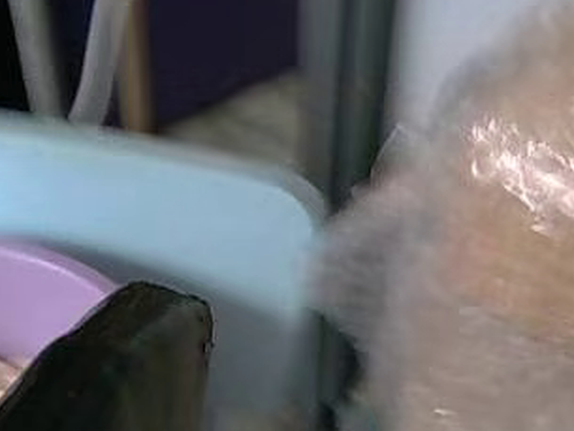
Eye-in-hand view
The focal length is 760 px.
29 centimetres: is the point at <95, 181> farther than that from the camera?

Yes

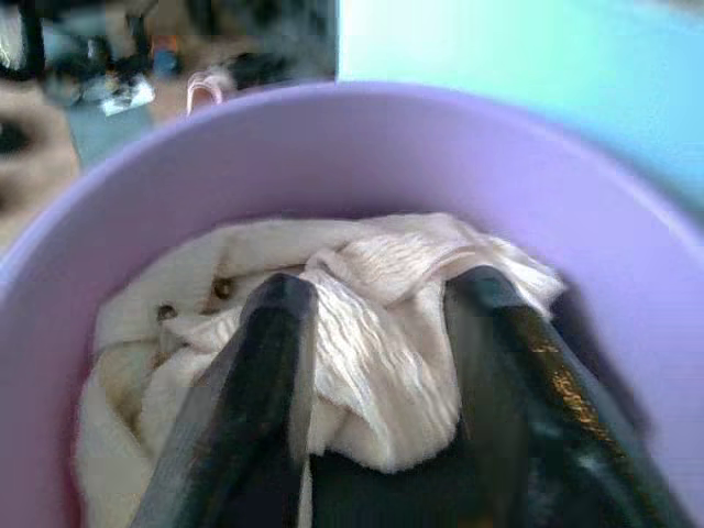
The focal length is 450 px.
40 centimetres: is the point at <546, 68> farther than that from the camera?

No

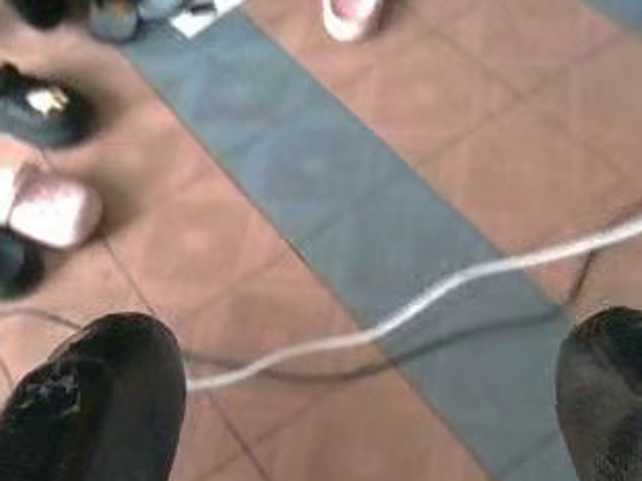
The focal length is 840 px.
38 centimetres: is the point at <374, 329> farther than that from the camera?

Yes

